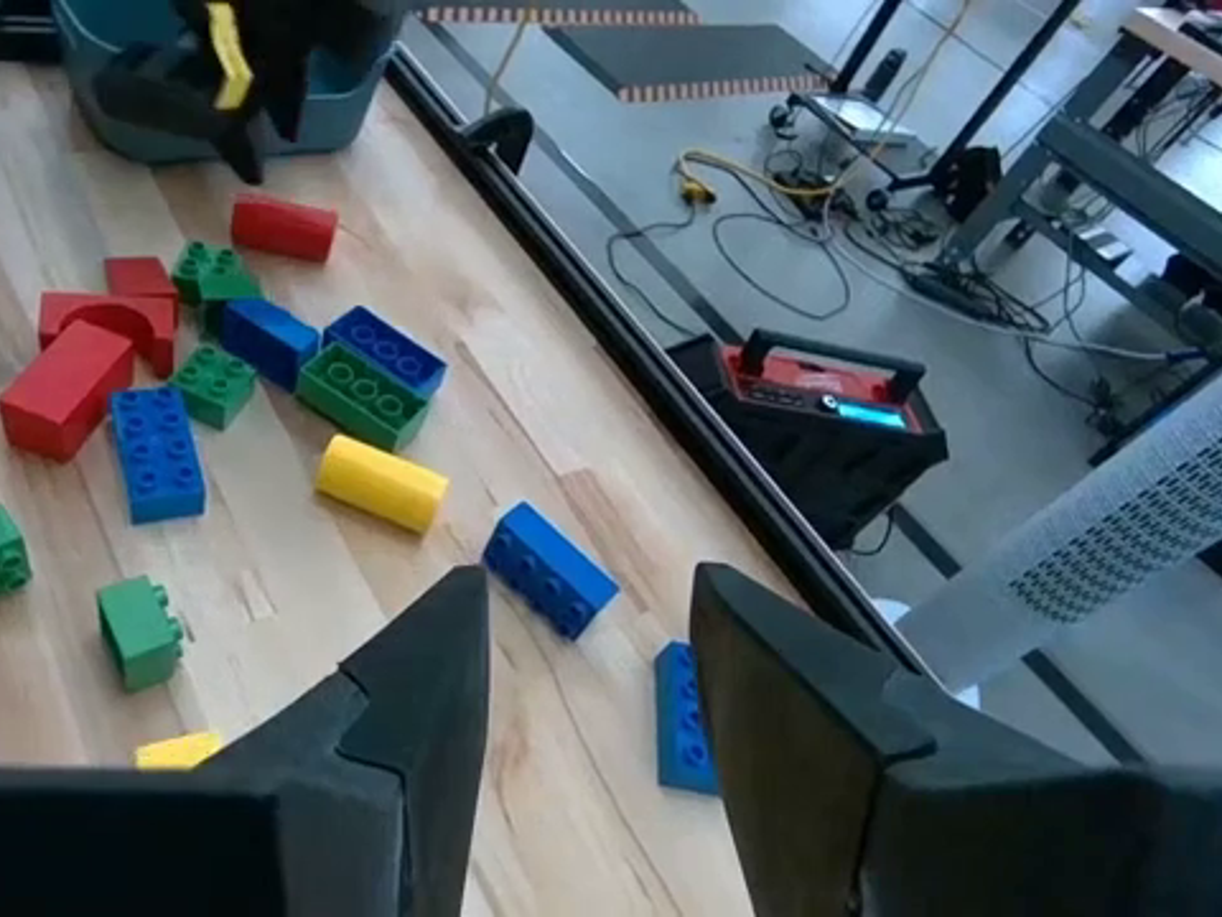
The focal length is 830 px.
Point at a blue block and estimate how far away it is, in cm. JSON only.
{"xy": [530, 556], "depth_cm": 39.5}
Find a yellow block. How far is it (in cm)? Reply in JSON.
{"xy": [378, 482], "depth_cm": 39.9}
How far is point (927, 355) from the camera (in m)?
2.61
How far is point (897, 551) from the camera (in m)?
1.96
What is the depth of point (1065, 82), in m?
3.19
